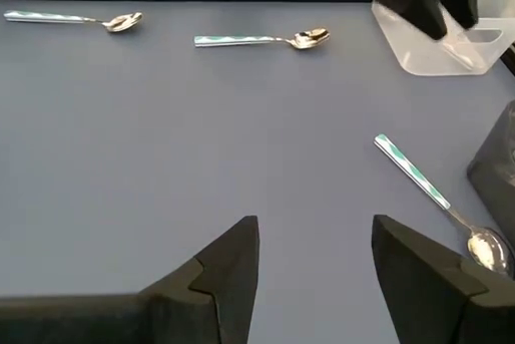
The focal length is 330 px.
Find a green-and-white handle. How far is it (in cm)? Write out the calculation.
Position in the image: (384, 143)
Opposite edges: (376, 136), (449, 209)
Size in pixels = √((449 − 376)² + (209 − 136)²) = 103 px
True size ≈ 10.1 cm
Depth = focal length × true size / size in pixels = 330 × 10.1 / 103 = 32.4 cm
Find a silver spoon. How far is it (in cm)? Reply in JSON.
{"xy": [123, 21], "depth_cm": 43.7}
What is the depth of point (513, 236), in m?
0.291
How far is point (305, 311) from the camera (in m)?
0.253
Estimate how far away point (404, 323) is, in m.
0.084
